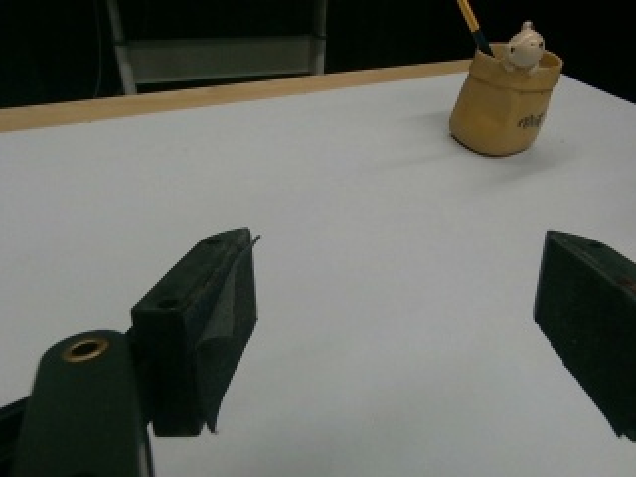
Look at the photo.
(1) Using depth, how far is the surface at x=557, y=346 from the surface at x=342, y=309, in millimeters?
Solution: Roughly 144 millimeters.
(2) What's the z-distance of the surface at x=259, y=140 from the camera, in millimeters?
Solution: Roughly 370 millimeters.
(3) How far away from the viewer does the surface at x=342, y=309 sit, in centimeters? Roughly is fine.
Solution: Roughly 23 centimeters.
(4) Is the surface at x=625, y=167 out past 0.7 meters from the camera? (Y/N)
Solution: N.
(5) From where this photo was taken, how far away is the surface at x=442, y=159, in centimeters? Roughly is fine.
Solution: Roughly 36 centimeters.
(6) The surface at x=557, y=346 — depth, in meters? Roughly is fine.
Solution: Roughly 0.09 meters.
